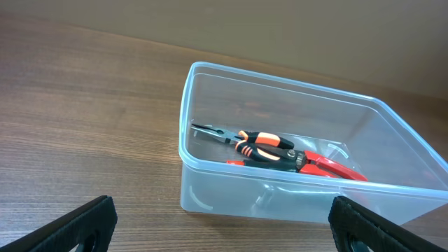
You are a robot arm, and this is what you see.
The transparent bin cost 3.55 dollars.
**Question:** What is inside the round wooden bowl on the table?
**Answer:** There is no round wooden bowl; the container is a clear plastic bin with rounded corners, and it holds hand tools.

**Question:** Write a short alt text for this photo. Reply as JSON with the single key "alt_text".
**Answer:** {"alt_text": "A clear bin holding hand tools with red, orange and black handles, on a brown wood-grain surface, with dark gripper fingers at the bottom edge."}

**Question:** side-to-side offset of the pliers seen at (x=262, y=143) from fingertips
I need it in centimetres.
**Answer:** 6.1 cm right

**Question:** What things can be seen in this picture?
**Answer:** A clear plastic bin, hand tools with red, orange and black handles inside it, a brown wood-grain surface, and two dark gripper fingers are in view.

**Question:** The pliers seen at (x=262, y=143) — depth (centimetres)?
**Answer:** about 35.9 cm

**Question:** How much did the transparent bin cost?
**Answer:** 3.55 dollars

